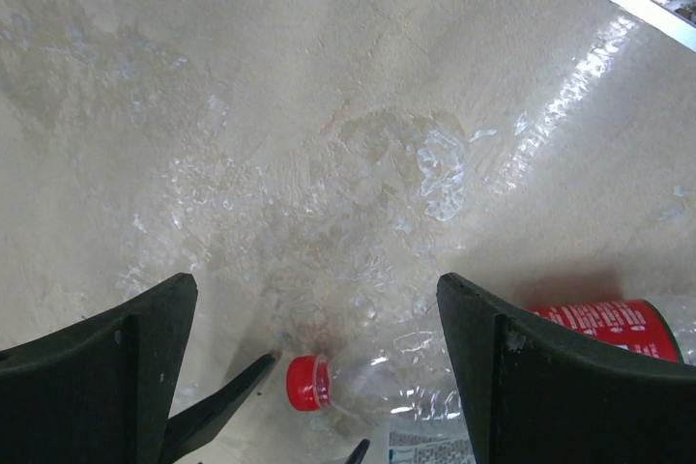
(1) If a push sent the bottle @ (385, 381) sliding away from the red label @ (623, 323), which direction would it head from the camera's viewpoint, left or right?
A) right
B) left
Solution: B
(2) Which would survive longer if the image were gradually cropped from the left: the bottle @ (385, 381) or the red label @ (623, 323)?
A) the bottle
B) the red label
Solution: B
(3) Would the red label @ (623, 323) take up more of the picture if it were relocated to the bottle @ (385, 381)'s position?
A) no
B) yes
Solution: A
